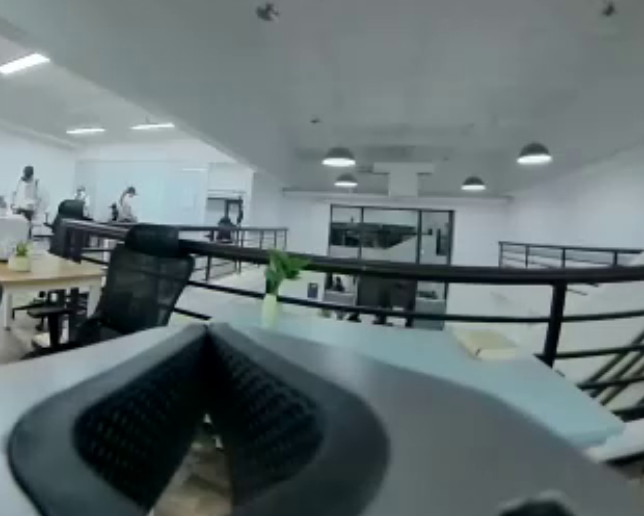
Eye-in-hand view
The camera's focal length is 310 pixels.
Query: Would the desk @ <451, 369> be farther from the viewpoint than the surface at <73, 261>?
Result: nope
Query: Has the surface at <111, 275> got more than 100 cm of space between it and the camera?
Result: yep
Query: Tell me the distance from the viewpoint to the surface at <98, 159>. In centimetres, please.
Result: 506.1 cm from the camera.
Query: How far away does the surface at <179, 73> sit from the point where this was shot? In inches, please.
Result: Roughly 101.2 in.
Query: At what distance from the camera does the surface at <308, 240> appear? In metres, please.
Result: I'd estimate 7.185 m.
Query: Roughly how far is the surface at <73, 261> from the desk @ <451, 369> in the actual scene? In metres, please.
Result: Roughly 2.215 m in a straight line.
